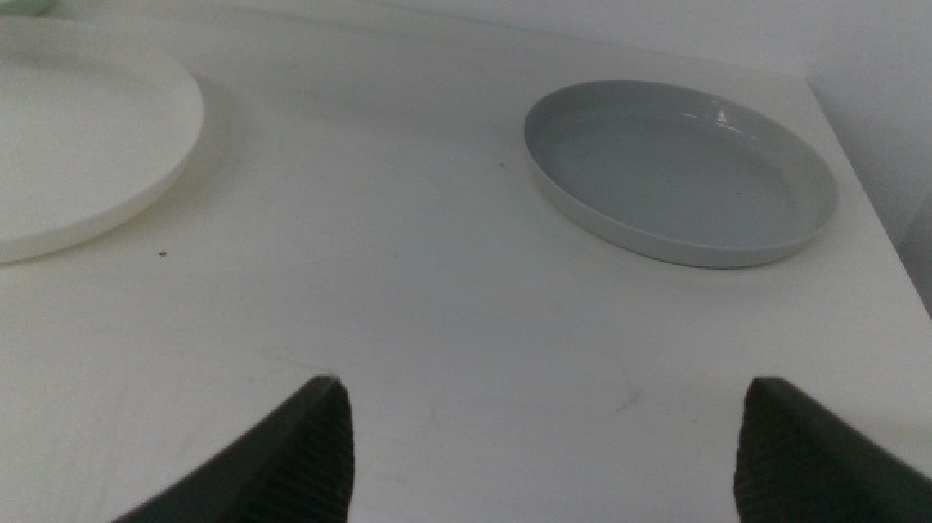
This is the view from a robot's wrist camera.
Does the end effector need a leftward or rightward shift to align with the light grey bowl @ (669, 169)?
Answer:
right
How deep is the light grey bowl @ (669, 169) relative to the fingertips, in the gripper's pointing direction in cm?
Answer:
34cm
